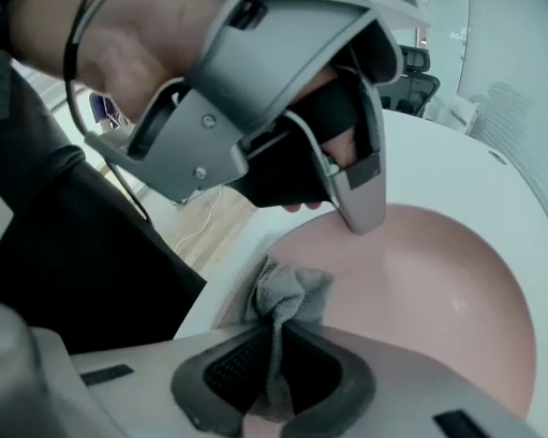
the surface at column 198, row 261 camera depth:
47.1 inches
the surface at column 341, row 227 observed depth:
4.8 inches
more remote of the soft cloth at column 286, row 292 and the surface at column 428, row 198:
the surface at column 428, row 198
